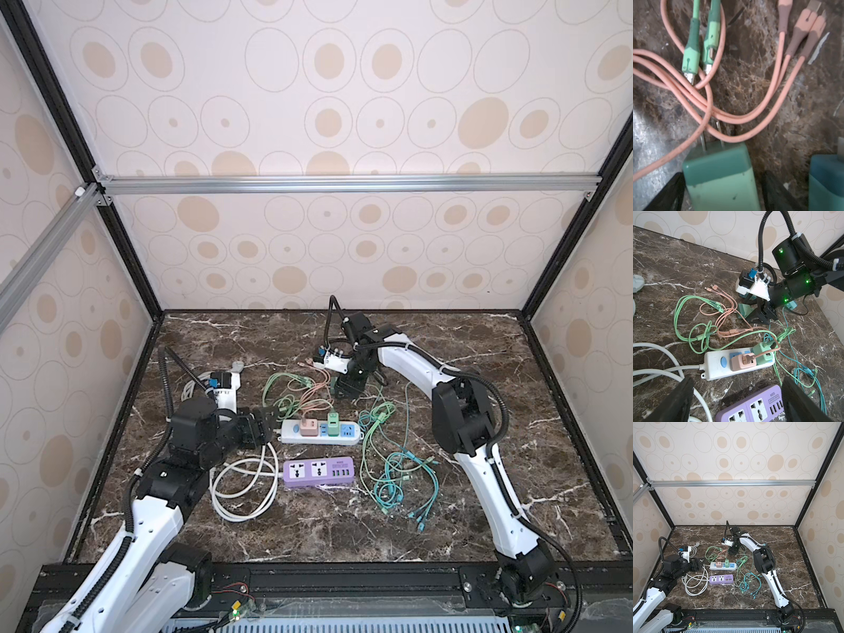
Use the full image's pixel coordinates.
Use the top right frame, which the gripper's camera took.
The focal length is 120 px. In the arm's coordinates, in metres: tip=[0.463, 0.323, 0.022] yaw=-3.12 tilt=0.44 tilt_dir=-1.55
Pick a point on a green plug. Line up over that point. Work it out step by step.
Green plug: at (718, 170)
Where the gripper would land: (721, 177)
Gap right in the image ~ -0.002 m
Gap up in the image ~ 0.017 m
Image right, in the arm's axes = (cos(yaw), sin(yaw)) = (cos(-3.12), sin(-3.12)) = (-1.000, -0.022)
Image up, in the arm's axes = (-sin(yaw), cos(yaw)) = (0.022, -1.000)
Move = gap right * image right + gap up * image up = -0.002 * (-1.000, -0.022) + 0.017 * (0.022, -1.000) = (0.002, -0.017) m
New position = tip + move = (0.463, 0.323) + (0.002, -0.017) = (0.465, 0.306) m
Distance to move = sqrt(0.002**2 + (-0.017)**2) = 0.017 m
Lined up before the move (within 0.02 m)? 0.017 < 0.02, so yes
